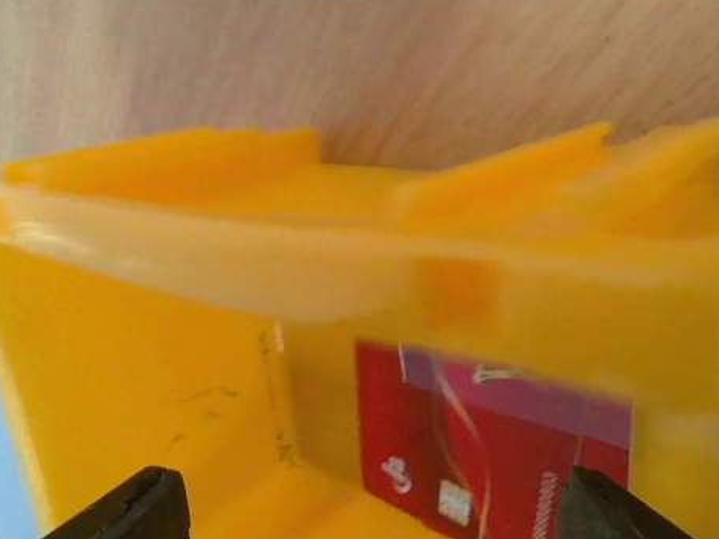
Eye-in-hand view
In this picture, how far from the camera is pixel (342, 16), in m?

That's 0.14 m.

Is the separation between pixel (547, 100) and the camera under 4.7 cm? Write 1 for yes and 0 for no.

0

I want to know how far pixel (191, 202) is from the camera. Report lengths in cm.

Estimated at 12 cm.

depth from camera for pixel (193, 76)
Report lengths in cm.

Estimated at 18 cm.

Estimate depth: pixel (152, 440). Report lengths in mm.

Looks like 162 mm.

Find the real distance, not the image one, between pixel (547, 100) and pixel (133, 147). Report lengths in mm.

Roughly 79 mm in a straight line.

